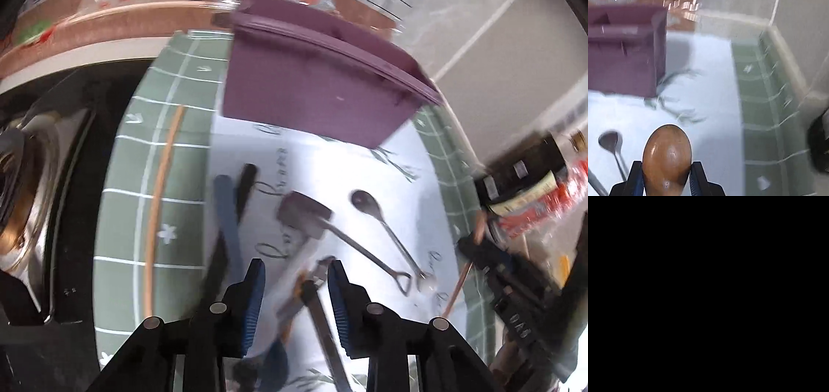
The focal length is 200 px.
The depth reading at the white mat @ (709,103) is 267 millimeters.
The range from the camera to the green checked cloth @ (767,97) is 283 millimeters.
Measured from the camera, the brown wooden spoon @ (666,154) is 105 millimeters away.
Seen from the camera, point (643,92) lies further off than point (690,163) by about 135 millimeters.
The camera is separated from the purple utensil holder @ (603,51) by 203 millimeters.
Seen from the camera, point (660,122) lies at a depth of 232 millimeters.
